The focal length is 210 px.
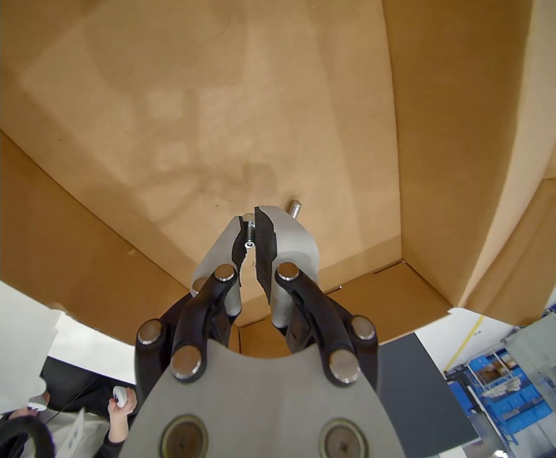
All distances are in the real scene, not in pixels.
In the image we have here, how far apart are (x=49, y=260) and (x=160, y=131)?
8.5 centimetres

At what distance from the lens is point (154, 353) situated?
6.4 cm

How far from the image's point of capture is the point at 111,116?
0.105 m

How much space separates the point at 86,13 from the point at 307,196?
0.477 feet

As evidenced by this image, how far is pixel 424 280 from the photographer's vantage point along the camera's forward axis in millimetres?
196

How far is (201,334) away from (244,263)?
121 millimetres

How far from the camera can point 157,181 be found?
12.9cm

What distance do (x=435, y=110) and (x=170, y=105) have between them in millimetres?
135

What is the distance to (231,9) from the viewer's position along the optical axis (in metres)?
0.087

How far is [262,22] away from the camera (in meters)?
0.091

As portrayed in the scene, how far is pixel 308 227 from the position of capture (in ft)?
0.553

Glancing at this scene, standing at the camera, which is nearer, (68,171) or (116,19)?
(116,19)

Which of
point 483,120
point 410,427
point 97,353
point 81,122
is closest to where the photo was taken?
point 483,120

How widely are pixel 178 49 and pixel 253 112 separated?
0.143 feet

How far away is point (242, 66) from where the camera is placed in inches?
3.96

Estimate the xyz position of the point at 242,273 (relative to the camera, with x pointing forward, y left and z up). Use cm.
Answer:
(19.2, 2.3, -4.7)

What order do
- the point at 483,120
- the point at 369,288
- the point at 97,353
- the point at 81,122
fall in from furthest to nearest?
the point at 97,353, the point at 369,288, the point at 81,122, the point at 483,120

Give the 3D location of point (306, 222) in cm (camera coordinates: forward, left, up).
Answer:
(16.5, -3.1, -0.1)

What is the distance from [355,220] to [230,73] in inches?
5.41

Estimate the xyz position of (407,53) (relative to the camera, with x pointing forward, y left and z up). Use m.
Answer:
(0.094, -0.070, 0.083)

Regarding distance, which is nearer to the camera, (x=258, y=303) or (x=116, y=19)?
(x=116, y=19)

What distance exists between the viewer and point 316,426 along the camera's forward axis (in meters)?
0.046
